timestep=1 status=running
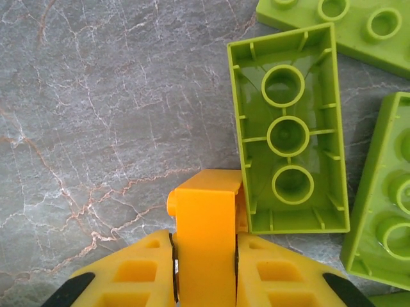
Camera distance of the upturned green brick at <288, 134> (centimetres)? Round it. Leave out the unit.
9
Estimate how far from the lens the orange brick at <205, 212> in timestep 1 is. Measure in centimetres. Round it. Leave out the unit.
8
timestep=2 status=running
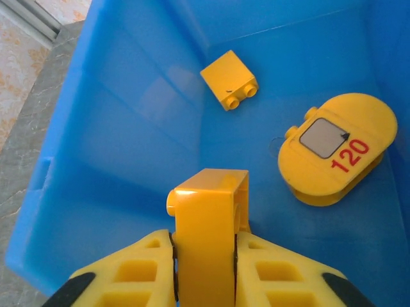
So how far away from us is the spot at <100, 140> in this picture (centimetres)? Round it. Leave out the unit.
11
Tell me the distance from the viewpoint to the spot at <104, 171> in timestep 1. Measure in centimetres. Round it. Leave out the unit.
12
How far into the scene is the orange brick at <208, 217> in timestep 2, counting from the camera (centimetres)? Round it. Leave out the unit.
8
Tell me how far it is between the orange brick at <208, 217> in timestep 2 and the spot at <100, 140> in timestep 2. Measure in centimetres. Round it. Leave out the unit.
6
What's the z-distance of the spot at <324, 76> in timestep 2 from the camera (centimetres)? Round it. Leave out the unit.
18
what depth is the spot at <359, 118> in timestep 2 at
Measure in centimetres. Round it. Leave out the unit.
13
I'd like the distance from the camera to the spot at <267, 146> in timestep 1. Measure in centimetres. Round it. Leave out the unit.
10
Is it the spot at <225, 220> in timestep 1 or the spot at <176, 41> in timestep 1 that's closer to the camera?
spot at <225, 220> in timestep 1
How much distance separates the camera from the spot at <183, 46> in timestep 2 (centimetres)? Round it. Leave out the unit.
19
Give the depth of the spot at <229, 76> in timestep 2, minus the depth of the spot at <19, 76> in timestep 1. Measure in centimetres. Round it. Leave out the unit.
7
